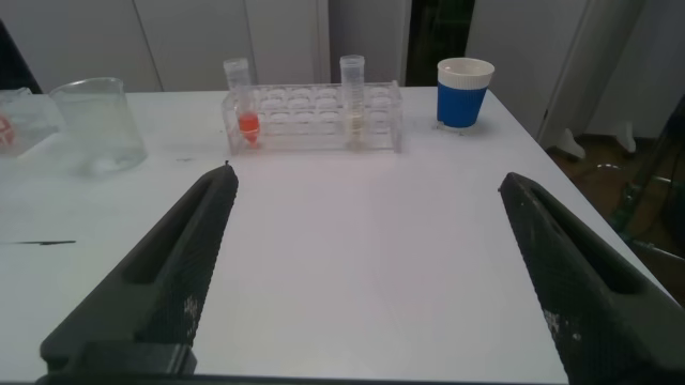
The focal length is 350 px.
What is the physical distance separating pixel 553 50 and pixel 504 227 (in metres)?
1.399

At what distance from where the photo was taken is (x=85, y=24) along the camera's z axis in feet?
4.013

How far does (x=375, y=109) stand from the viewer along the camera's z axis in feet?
1.523

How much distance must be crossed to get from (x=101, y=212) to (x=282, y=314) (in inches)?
10.53

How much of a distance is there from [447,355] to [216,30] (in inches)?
54.54

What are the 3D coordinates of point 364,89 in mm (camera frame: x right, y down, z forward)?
(34, -151, 489)

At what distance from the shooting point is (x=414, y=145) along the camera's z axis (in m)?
0.495

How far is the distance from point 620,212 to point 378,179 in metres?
1.005

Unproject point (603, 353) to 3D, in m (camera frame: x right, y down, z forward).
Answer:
(0.056, 0.034, 0.073)

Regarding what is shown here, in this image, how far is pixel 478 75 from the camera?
1.532ft

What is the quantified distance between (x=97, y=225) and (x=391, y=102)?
379 mm

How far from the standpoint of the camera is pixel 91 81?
0.446m

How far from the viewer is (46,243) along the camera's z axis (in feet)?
1.191

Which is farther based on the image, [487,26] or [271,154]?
[487,26]

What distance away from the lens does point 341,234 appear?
1.180 feet

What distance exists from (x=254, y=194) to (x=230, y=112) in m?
0.127

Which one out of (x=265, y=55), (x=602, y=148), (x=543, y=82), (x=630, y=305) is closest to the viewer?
(x=630, y=305)

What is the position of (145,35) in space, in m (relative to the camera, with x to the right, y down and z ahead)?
(-0.741, -0.610, 1.306)

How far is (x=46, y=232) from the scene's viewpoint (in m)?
0.375

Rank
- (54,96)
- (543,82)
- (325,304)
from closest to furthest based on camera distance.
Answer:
(325,304), (54,96), (543,82)

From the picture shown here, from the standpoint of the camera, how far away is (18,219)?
1.288ft

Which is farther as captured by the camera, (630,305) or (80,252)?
(80,252)

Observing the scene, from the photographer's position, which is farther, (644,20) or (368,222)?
(644,20)
